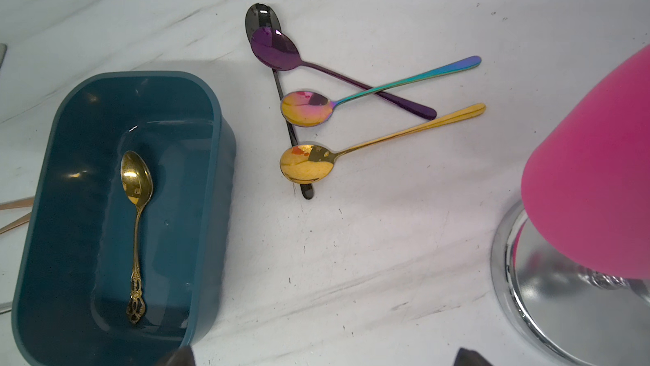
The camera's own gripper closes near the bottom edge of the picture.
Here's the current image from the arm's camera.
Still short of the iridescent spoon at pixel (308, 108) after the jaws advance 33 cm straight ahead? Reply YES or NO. NO.
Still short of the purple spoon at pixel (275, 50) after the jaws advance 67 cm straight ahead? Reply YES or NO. NO.
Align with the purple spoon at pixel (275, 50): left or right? Left.
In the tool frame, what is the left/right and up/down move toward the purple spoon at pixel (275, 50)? Left by 5.3 cm; up by 9.8 cm.
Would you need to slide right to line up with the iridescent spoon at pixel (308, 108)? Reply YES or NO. NO.
